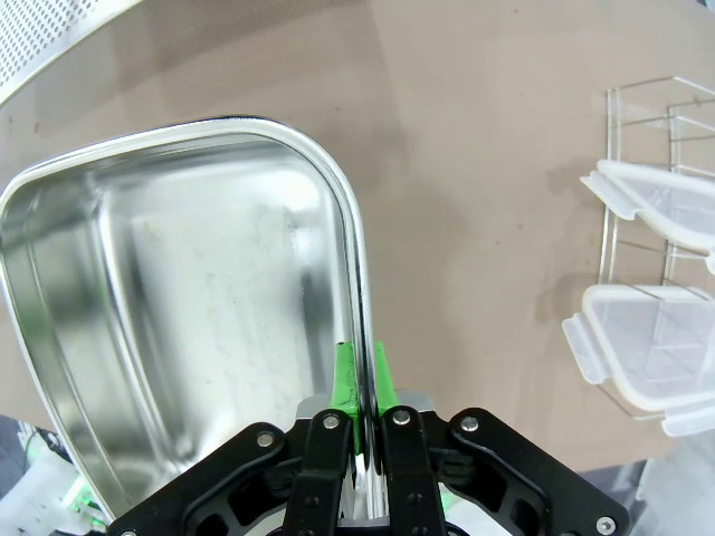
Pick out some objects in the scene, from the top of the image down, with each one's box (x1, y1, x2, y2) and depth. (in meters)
1. metal wire rack: [598, 76, 715, 286]; 0.319 m
2. clear plastic lid: [582, 160, 715, 274]; 0.334 m
3. clear plastic lid: [583, 285, 715, 411]; 0.301 m

